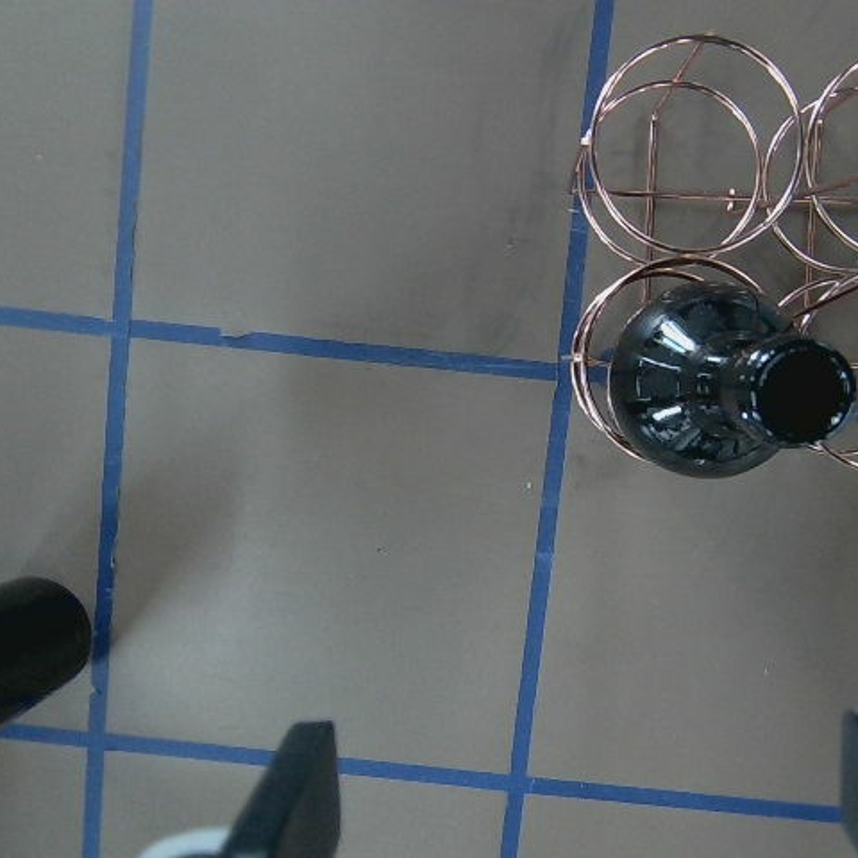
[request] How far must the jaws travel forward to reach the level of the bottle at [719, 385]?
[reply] 89 millimetres
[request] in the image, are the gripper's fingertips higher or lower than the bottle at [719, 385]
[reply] lower
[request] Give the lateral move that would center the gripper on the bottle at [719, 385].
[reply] right: 46 millimetres
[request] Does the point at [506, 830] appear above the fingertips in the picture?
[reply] no
